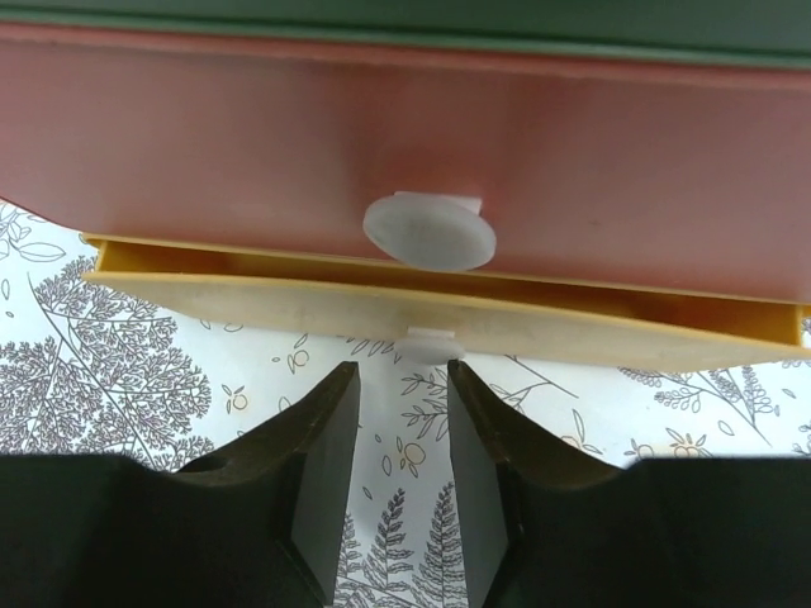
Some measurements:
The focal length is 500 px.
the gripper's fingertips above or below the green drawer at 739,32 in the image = below
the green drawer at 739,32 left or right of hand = right
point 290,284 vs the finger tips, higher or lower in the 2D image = higher
